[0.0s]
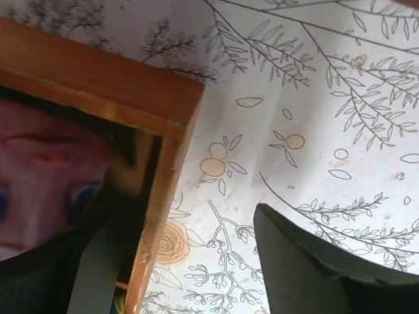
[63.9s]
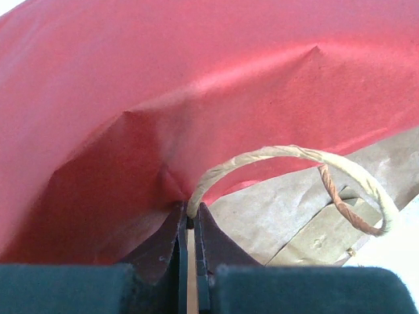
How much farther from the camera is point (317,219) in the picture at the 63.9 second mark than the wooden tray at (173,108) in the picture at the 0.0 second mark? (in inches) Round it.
7 inches
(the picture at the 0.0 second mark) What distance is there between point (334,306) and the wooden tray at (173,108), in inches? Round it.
3 inches
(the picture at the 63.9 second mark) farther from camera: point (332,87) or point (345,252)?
point (345,252)
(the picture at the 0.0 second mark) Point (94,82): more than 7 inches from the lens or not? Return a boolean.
false
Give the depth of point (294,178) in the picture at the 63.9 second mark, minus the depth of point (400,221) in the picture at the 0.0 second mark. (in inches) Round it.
5 inches
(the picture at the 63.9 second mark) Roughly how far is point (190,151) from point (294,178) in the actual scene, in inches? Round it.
7 inches
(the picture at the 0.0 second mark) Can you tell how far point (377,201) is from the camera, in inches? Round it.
6 inches
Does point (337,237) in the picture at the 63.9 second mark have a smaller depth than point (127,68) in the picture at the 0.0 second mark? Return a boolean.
false
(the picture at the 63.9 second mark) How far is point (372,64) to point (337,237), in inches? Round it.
9 inches
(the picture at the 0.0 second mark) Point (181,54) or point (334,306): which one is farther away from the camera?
point (181,54)
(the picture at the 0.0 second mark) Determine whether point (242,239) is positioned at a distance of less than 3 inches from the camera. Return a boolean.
false
